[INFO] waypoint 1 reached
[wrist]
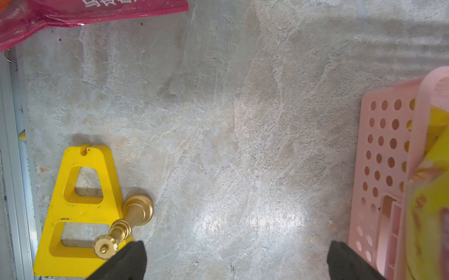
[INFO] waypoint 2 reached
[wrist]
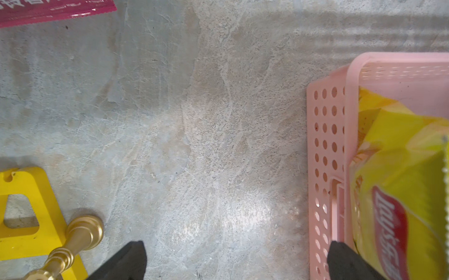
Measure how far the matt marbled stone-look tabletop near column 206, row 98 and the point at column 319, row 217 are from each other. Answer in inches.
6.5
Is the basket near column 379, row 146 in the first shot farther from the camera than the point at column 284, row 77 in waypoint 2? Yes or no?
no
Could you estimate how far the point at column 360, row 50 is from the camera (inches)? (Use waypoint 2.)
8.9
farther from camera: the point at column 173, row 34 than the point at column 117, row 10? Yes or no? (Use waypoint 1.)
yes
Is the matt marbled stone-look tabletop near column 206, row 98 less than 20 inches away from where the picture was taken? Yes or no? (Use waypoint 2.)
yes
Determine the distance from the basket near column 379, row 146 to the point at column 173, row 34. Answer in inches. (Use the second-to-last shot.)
8.6
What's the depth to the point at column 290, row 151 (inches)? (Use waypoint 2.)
9.0
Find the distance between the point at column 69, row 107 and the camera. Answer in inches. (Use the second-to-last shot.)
8.5
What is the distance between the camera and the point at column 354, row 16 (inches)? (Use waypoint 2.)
8.7
